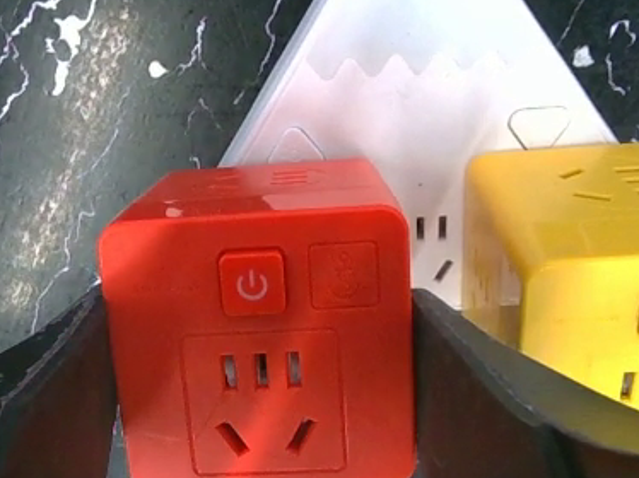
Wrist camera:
How do the red cube plug at pixel (257, 347) and the white triangular power strip at pixel (422, 24) compare, which is closer to the camera?
I'd say the red cube plug.
Which one's further back, the spot at pixel (79, 0) or the yellow cube plug at pixel (626, 277)?
The spot at pixel (79, 0) is the more distant one.
Estimate how far the yellow cube plug at pixel (626, 277) lies from the white triangular power strip at pixel (422, 24) in the physical scene.
It's about 8.1 cm.
